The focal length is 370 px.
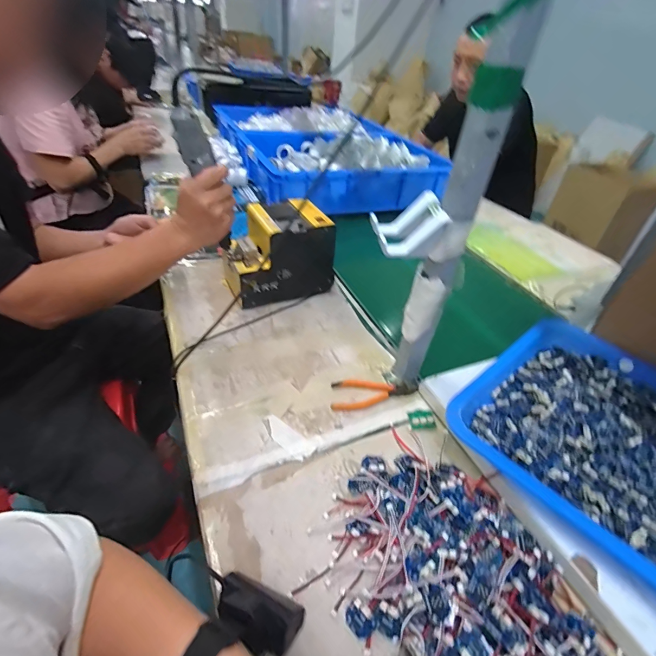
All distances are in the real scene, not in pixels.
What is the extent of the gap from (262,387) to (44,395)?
1.457 feet

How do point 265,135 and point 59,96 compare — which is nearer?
point 59,96

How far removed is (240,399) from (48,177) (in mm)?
1073

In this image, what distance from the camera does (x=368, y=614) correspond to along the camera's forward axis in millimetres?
329

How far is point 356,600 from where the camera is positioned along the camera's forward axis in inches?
13.19

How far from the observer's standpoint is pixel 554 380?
21.25 inches

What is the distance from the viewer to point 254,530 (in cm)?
38.6

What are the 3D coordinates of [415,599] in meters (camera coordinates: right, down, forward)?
(0.081, 0.251, 0.336)

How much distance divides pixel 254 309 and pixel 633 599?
24.77 inches

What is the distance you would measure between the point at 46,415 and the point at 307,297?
1.633 feet

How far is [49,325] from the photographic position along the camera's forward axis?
533 millimetres

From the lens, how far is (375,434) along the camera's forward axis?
498 mm

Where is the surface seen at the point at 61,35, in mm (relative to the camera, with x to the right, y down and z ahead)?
(-402, -441, 585)

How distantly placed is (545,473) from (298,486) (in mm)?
286

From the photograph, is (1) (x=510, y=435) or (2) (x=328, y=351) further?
(2) (x=328, y=351)

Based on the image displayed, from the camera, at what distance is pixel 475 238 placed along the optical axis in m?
1.04

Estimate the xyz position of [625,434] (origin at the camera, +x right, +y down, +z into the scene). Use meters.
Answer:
(0.391, 0.139, 0.479)

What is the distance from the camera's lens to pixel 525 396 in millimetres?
517

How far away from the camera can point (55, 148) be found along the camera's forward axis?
114.7cm

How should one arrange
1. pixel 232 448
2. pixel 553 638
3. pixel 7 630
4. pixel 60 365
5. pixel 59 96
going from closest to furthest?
pixel 7 630 < pixel 553 638 < pixel 232 448 < pixel 59 96 < pixel 60 365

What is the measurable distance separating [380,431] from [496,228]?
84.9 cm

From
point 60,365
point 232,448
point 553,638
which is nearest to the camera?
point 553,638

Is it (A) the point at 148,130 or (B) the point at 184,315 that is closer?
(B) the point at 184,315
